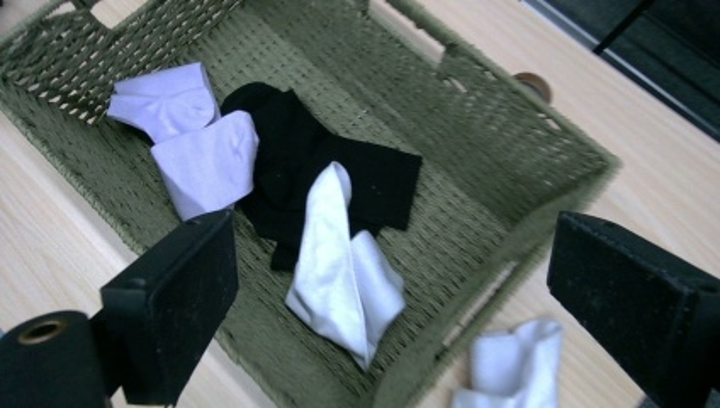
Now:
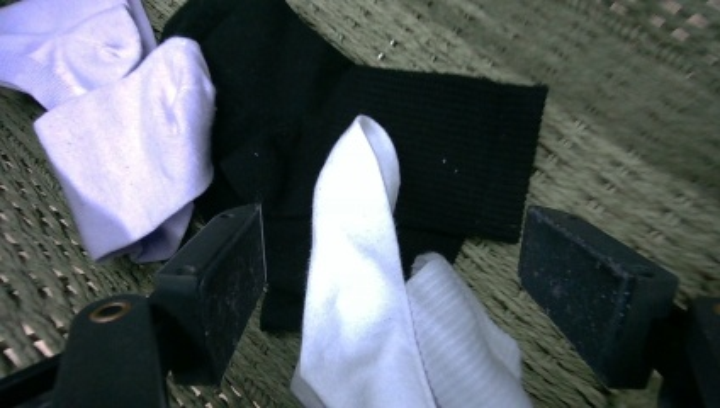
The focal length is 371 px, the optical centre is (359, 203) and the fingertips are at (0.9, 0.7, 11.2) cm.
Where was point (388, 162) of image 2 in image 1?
[346, 185]
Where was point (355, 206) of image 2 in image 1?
[329, 204]
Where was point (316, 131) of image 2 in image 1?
[309, 166]
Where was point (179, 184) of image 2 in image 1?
[239, 187]
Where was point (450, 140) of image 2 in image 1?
[376, 178]
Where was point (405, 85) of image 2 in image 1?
[356, 148]
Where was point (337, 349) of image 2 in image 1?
[315, 272]
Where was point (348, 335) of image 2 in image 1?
[321, 266]
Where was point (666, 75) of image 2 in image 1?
[479, 156]
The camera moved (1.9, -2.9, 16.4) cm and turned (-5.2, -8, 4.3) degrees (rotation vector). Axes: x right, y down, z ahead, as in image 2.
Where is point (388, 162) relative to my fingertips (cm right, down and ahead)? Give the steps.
In image 1: (346, 185)
Lens distortion: small, but the parallax is too slight for a reliable depth
Depth by eye: about 16.2 cm
Right of the camera = (x - centre x) * depth / focal length = (388 - 359) * 16.2 / 371 = 1.3 cm
Down from the camera = (y - centre y) * depth / focal length = (162 - 203) * 16.2 / 371 = -1.8 cm
Offset = (right, down, depth) - fingertips = (1.3, -1.8, 16.2) - (0.9, 0.7, 11.2) = (0.4, -2.5, 5.0) cm
If I closed now, would that point be between the fingertips? no
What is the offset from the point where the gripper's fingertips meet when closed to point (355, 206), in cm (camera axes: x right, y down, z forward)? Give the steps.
In image 1: (329, 204)
Lens distortion: small
Without the rotation = (329, 204) rotated by (5.2, 8, -4.3) degrees = (380, 171)
Shift in y = 171 - 206 = -35 px
Pixels from centre = 171 - 203 = -32 px
Depth = (focal length * move down - pixels from centre * move ahead) / shift = (371 * (-2.9) - (-32) * 16.4) / (-35) = (-1075.9 - (-524.8)) / (-35) = -551.1 / (-35) = 15.7 cm
Right of the camera = (x - centre x) * depth / focal length = (355 - 359) * 15.7 / 371 = -0.2 cm
Down from the camera = (y - centre y) * depth / focal length = (206 - 203) * 15.7 / 371 = 0.1 cm
Offset = (right, down, depth) - fingertips = (-0.2, 0.1, 15.7) - (0.9, 0.7, 11.2) = (-1.1, -0.6, 4.5) cm
If I closed now, would that point be between the fingertips? no
